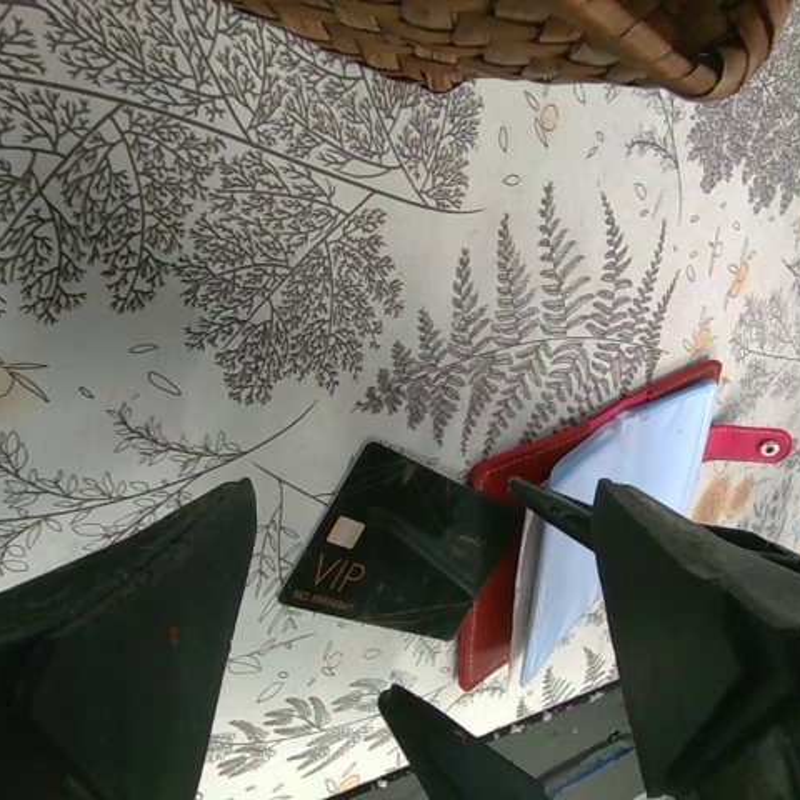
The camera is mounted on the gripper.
Moving straight along its axis, the tool tip reaches the level of the black card after 1.3 in.
In the left-right direction, the red wallet is displaced from the claw by 6.5 in to the right.
Measured sideways from the fingers, the position of the wicker basket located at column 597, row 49 is 1.0 in to the right.
In the gripper's forward direction, the gap from the tips to the red wallet measures 5.9 in.
